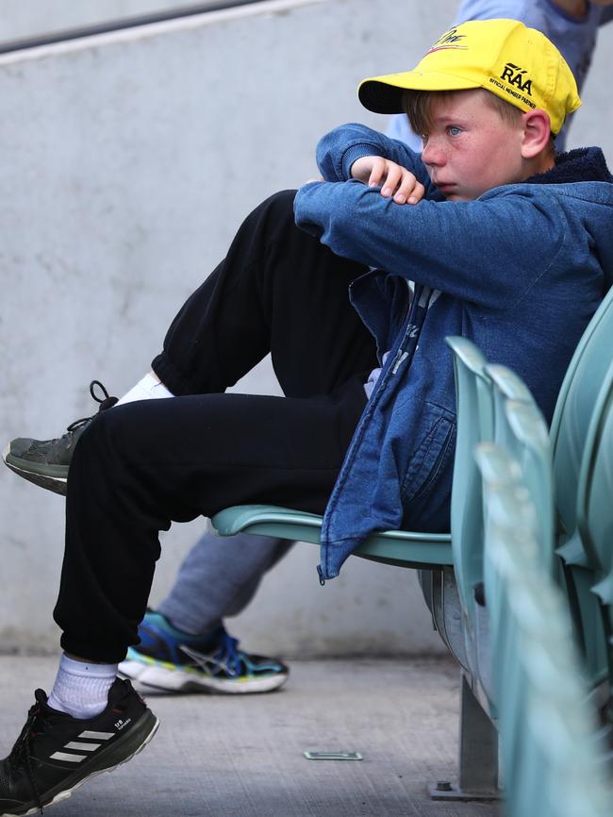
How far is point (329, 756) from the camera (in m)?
8.576
